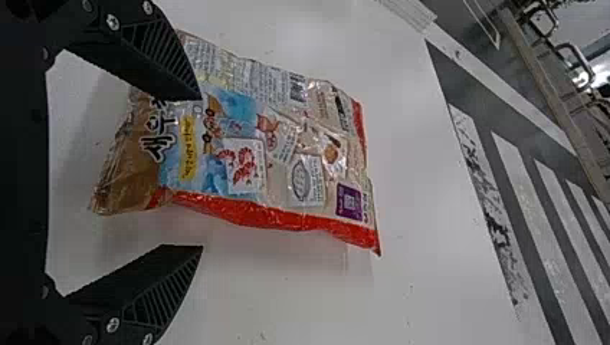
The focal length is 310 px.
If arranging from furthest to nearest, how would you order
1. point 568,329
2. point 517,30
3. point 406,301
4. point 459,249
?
point 517,30 > point 568,329 > point 459,249 > point 406,301

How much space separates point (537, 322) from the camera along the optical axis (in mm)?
1978

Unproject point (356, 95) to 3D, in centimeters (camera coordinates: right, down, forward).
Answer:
(6.2, -10.1, 41.9)

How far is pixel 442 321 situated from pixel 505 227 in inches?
94.51

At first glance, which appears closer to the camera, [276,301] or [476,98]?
[276,301]

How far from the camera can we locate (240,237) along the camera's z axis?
235mm

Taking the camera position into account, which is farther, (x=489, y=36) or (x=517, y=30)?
(x=517, y=30)

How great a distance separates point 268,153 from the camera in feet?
0.709

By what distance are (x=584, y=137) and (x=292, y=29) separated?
713.9cm

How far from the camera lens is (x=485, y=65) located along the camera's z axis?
4145 mm

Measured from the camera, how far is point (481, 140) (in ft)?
9.191

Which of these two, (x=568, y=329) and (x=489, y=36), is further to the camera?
(x=489, y=36)

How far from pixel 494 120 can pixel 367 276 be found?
3607mm

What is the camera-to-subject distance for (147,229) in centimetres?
19.8

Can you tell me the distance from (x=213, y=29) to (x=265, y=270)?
0.240 metres

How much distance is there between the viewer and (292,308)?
23.6 cm

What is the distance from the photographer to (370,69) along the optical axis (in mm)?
476

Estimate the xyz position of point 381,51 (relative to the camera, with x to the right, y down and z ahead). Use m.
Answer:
(0.123, -0.206, 0.533)

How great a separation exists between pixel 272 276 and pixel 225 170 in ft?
0.314

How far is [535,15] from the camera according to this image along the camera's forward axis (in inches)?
280.47

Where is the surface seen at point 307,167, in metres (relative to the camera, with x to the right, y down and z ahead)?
(-0.002, -0.003, 0.230)

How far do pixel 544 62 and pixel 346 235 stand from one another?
8.226 m

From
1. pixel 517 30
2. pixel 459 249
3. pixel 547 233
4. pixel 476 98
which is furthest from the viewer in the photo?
pixel 517 30
